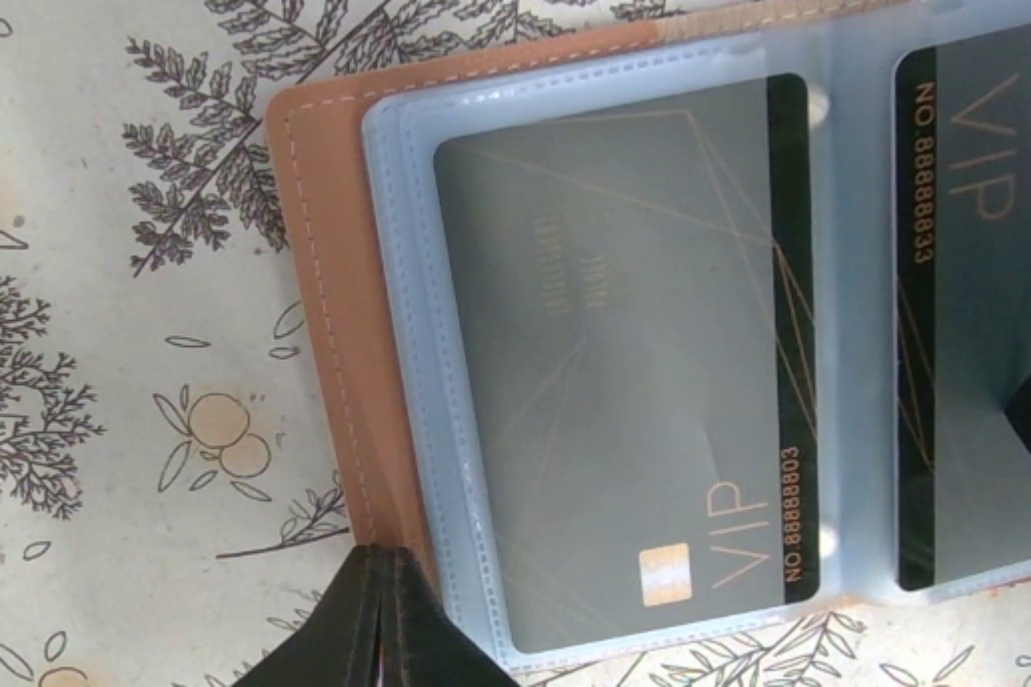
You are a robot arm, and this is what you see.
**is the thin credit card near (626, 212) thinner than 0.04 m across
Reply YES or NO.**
NO

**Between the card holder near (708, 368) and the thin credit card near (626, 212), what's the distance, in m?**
About 0.028 m

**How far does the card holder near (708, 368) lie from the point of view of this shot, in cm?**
About 13.3 cm

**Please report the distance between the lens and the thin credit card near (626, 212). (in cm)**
About 12.5 cm

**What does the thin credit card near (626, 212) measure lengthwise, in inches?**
About 3.3 in

